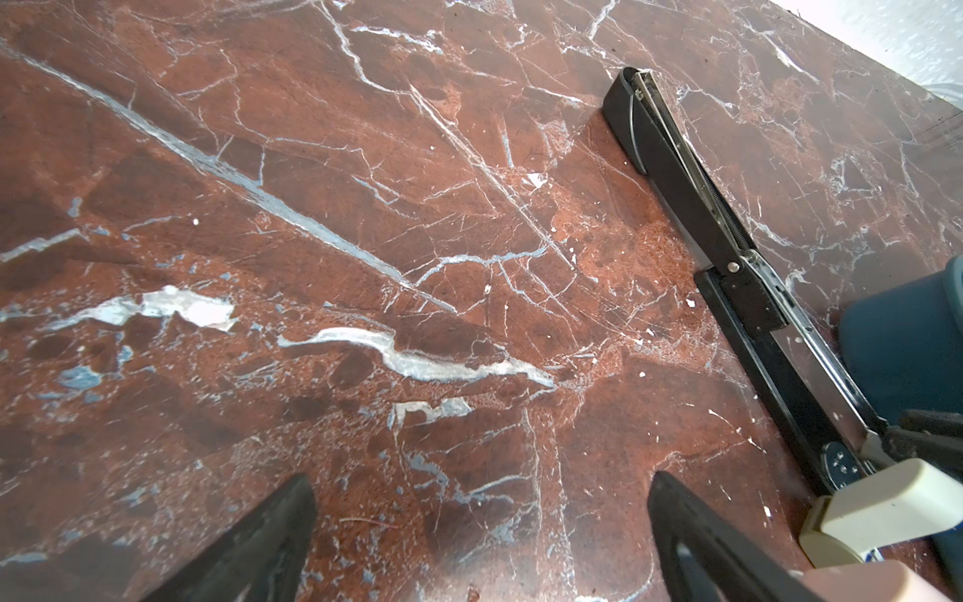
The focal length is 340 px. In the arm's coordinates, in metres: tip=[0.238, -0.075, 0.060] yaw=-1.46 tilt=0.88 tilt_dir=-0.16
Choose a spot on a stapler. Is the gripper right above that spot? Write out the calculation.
Stapler: pixel (692, 192)
Spot straight below the gripper: (436, 477)
Error right in the image: about 0.155 m
Error up in the image: about 0.151 m
Image right, in the arm's axes = (cos(yaw), sin(yaw)) = (cos(-1.46), sin(-1.46)) = (0.111, -0.994)
Image up, in the arm's axes = (-sin(yaw), cos(yaw)) = (0.994, 0.111)
Move = error right * image right + error up * image up = 0.155 * (0.111, -0.994) + 0.151 * (0.994, 0.111) = (0.167, -0.137) m
Goal = tip + move = (0.238, -0.075) + (0.167, -0.137) = (0.405, -0.212) m
Distance to move = sqrt(0.167^2 + (-0.137)^2) = 0.216 m
Lined up (within 0.02 m)? 0.216 >= 0.02, so no
